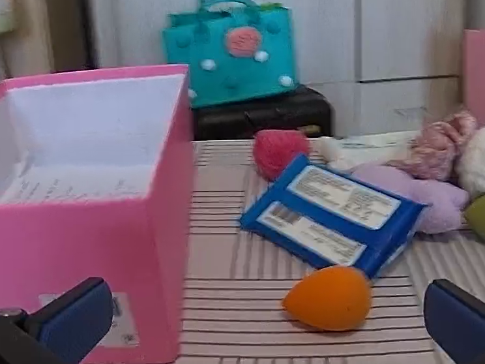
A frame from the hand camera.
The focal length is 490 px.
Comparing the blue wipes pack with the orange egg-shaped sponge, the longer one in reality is the blue wipes pack.
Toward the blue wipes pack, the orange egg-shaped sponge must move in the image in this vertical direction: up.
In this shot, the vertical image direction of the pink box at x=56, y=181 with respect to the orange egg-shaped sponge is up.
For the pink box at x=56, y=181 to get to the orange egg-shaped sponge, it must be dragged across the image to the right.
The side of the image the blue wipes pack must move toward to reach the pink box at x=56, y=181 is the left.
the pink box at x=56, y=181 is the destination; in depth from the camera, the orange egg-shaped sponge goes farther
